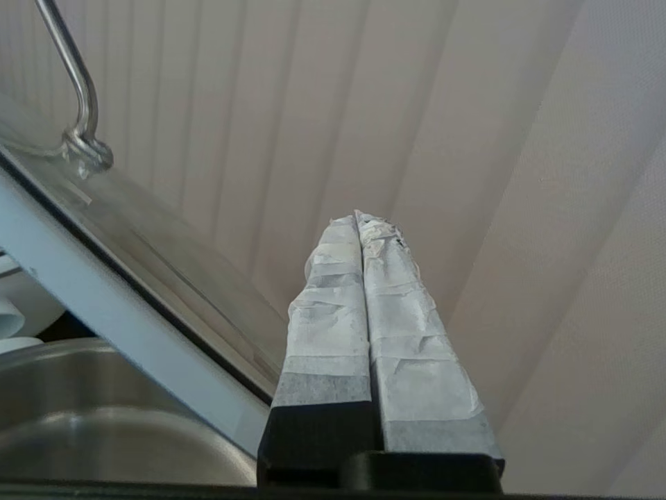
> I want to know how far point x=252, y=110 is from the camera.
About 44.1 centimeters
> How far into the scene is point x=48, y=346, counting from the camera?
About 37.2 centimeters
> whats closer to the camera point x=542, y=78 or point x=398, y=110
Point x=542, y=78
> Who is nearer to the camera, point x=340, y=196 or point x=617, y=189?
Point x=617, y=189
